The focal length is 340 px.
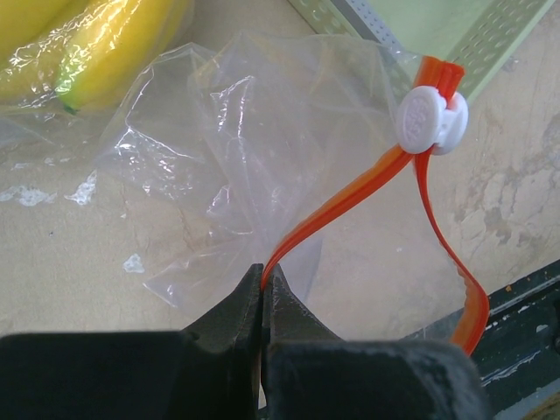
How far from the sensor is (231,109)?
0.30 meters

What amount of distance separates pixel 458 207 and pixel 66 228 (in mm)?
373

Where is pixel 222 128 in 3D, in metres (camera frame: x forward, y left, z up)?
(0.297, 0.054, 0.074)

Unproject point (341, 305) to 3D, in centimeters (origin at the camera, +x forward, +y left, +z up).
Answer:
(34.1, -5.7, -9.3)

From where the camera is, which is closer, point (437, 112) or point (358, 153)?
point (437, 112)

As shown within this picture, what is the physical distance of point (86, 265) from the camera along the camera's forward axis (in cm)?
27.4

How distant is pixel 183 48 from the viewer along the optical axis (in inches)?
10.78

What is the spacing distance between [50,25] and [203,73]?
0.13 meters

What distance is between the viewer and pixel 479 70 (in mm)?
266

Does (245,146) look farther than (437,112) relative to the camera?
Yes

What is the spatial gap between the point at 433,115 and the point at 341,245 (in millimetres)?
242

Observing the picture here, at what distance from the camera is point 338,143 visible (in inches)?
12.78

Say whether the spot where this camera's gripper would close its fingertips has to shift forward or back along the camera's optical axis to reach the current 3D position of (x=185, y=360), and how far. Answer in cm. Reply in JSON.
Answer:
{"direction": "back", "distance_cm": 11.1}

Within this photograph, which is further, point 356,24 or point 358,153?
point 358,153

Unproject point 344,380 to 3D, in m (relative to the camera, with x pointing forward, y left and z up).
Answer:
(0.032, -0.006, -0.016)

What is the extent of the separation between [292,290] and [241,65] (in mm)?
209

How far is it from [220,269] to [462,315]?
0.917 feet

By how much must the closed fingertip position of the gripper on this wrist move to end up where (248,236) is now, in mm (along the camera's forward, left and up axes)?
(161, 24, 3)

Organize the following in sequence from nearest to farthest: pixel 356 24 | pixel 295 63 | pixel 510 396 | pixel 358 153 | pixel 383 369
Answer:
1. pixel 383 369
2. pixel 356 24
3. pixel 295 63
4. pixel 358 153
5. pixel 510 396

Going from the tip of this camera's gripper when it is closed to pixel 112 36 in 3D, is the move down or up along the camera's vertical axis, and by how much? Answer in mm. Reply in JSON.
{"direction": "up", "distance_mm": 117}

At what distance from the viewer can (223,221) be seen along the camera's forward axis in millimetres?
301

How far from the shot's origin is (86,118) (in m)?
0.26

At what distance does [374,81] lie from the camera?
31.1 cm

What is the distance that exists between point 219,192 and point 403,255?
0.20 m

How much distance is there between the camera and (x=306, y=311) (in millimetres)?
96

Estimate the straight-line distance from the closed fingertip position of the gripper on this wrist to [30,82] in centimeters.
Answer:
16.1

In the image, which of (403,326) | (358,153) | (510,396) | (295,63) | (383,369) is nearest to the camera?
(383,369)
